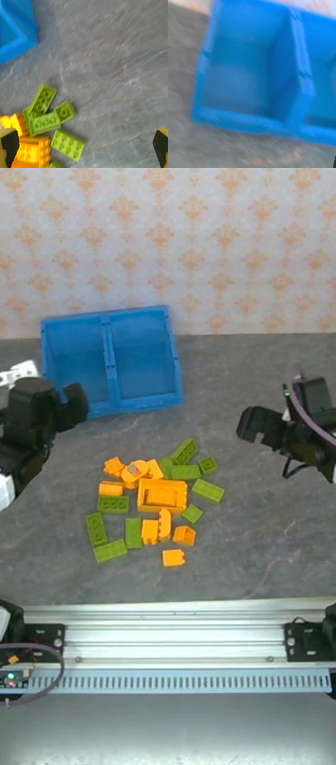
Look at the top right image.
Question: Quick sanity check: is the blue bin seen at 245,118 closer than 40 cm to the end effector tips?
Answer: yes

